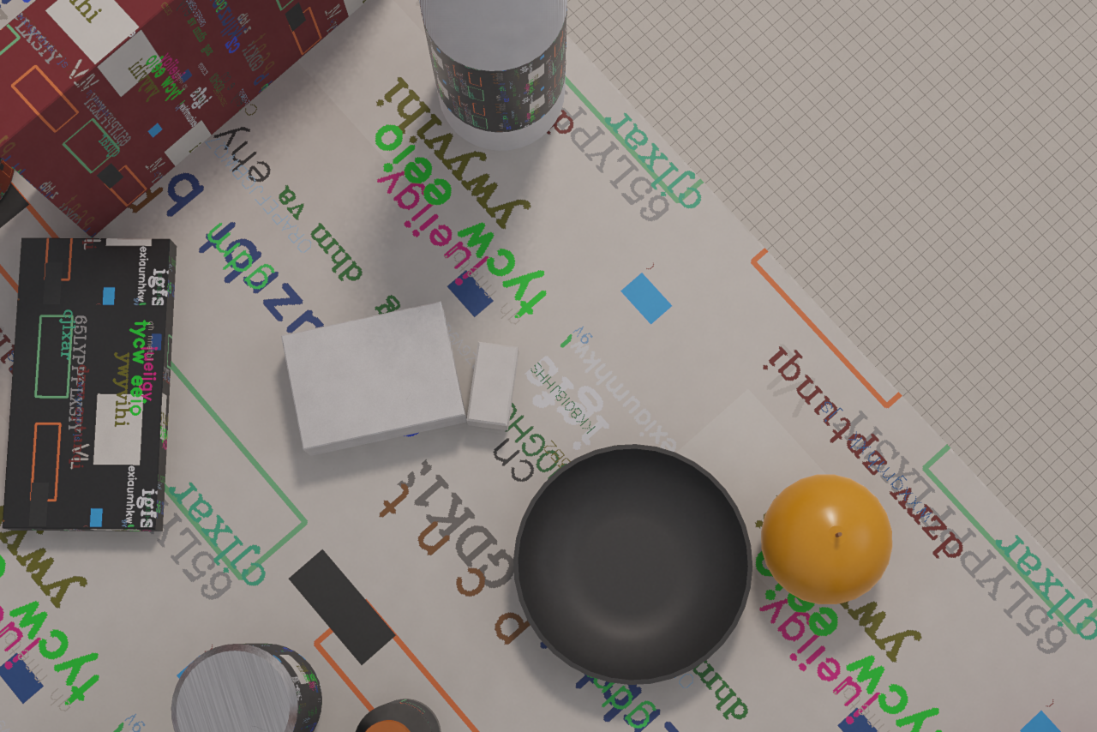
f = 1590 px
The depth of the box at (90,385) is 104.6 centimeters.
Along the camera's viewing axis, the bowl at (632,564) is 104.3 centimeters out.
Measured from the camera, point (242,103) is 109.3 centimeters away.
